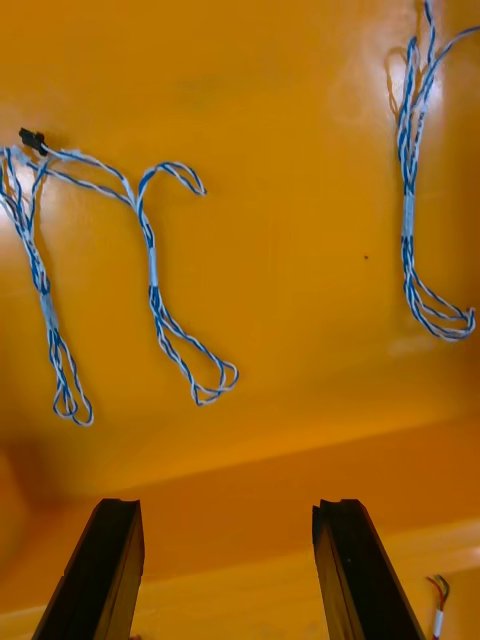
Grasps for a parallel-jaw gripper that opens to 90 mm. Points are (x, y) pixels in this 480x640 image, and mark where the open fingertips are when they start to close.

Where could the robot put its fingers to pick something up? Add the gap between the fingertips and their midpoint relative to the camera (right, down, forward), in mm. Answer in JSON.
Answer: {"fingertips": [[12, 162], [63, 119]], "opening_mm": 32, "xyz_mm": [-89, -82, 179]}

